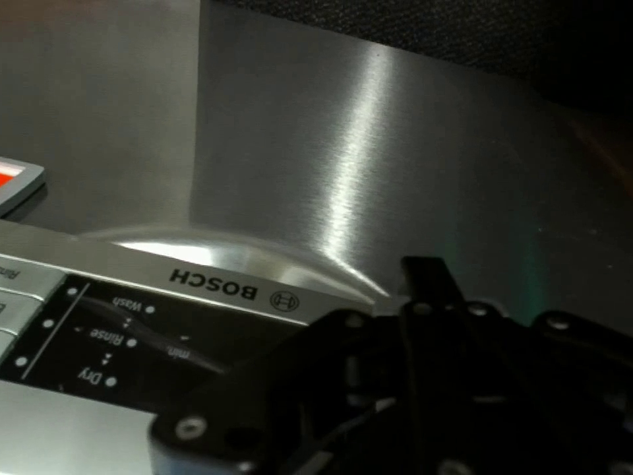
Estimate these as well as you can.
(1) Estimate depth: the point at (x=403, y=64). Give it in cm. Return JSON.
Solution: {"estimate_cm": 69.9}
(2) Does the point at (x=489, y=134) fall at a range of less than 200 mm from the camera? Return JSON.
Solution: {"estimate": false}
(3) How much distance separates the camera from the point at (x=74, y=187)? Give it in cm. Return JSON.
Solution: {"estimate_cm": 25.7}
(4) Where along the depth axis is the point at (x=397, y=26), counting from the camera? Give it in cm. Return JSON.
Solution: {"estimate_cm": 81.1}
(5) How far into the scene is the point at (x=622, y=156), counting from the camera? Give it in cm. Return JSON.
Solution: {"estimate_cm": 59.8}
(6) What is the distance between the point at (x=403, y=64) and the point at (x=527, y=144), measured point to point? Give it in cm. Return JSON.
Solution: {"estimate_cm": 27.2}
